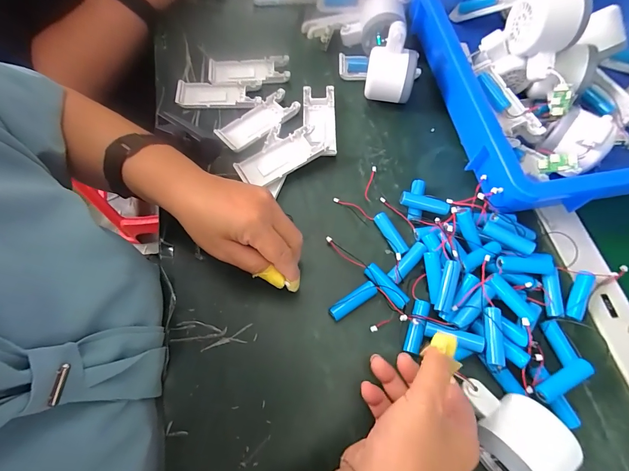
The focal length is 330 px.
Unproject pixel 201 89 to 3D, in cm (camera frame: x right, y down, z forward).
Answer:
(-14.7, -19.0, 42.7)

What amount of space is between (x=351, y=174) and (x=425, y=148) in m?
0.099

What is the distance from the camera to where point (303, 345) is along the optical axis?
1.030 feet

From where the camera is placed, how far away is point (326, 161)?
1.291ft

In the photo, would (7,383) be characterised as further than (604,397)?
No

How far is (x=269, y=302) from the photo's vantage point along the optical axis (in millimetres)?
327

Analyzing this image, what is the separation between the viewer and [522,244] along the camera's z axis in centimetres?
32.5

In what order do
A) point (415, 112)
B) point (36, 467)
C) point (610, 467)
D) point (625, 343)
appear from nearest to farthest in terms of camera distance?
point (36, 467) → point (610, 467) → point (625, 343) → point (415, 112)

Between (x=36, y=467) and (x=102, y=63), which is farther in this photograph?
(x=102, y=63)

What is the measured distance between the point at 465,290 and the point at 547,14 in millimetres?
284

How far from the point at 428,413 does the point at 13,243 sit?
28.3 centimetres

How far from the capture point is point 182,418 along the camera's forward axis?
28.3 centimetres

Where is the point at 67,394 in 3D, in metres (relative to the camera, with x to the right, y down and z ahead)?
(-0.157, 0.101, 0.209)

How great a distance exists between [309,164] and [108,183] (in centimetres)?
20.5

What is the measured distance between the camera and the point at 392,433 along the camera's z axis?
20.6 cm

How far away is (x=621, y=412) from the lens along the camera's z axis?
0.288 m

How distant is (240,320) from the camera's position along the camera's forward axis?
318mm

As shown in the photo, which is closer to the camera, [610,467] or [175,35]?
[610,467]

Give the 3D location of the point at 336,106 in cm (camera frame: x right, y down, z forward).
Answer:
(2.8, -16.5, 41.9)

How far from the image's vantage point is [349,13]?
18.15 inches

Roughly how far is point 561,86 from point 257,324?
38.3cm

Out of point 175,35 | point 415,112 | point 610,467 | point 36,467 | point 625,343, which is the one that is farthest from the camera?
point 175,35

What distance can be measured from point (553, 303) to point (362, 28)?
391 millimetres
